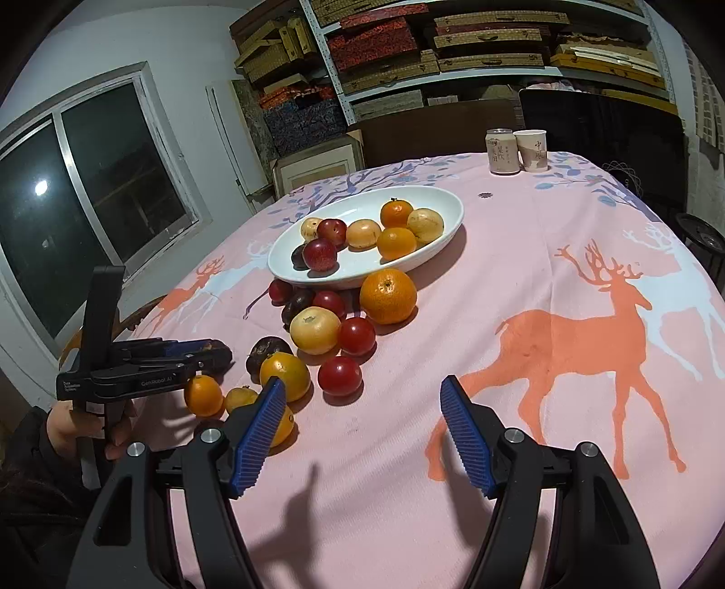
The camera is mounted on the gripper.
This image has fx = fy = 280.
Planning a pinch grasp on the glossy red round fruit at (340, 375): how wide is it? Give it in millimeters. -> Maybe 30 millimetres.
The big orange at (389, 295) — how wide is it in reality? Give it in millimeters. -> Maybe 46 millimetres.
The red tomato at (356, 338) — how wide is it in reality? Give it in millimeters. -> 28 millimetres or so.
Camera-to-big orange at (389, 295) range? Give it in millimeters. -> I'd estimate 217 millimetres.
